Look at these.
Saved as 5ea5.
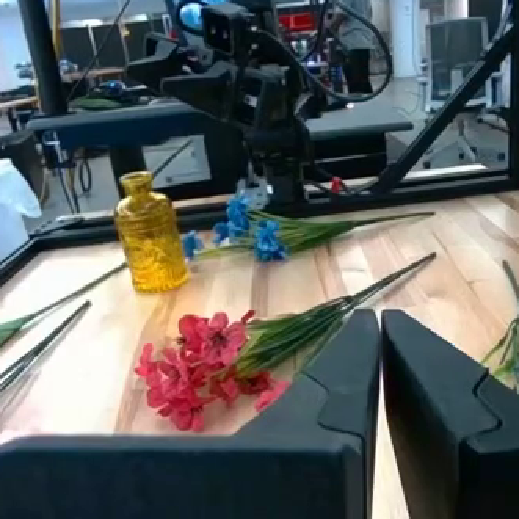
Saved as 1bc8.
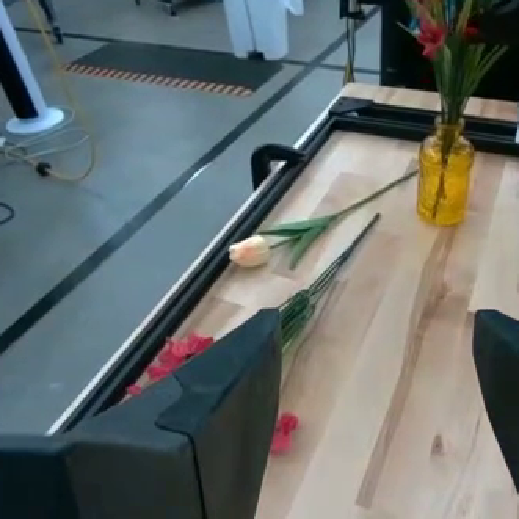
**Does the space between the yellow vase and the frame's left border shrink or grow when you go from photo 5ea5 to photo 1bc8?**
grow

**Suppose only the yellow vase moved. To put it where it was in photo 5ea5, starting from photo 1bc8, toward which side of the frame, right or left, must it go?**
left

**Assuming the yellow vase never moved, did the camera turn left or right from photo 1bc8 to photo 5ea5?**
right

